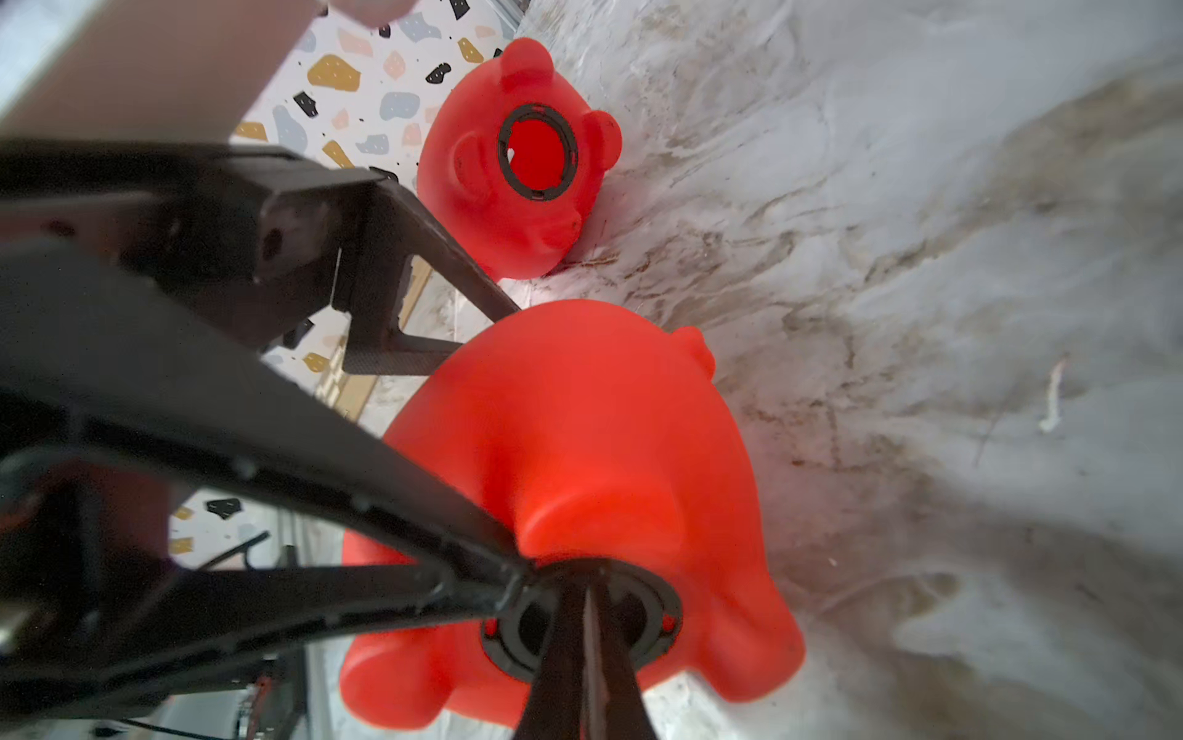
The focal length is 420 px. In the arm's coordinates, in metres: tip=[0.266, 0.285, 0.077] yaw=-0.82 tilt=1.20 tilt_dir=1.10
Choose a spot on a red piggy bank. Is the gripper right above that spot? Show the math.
Red piggy bank: at (519, 150)
Going straight down, the gripper lands at: (585, 603)
Error right in the image ≈ -0.035 m
Error up in the image ≈ 0.202 m
Image right, in the arm's axes = (cos(yaw), sin(yaw)) = (cos(-0.82), sin(-0.82)) = (0.682, -0.731)
Image up, in the arm's axes = (-sin(yaw), cos(yaw)) = (0.731, 0.682)
Move = error right * image right + error up * image up = -0.035 * (0.682, -0.731) + 0.202 * (0.731, 0.682) = (0.124, 0.163) m
New position = tip + move = (0.266, 0.285) + (0.124, 0.163) = (0.390, 0.448) m
Distance to move = sqrt(0.124^2 + 0.163^2) = 0.205 m
Lined up (within 0.02 m)? 0.205 >= 0.02, so no
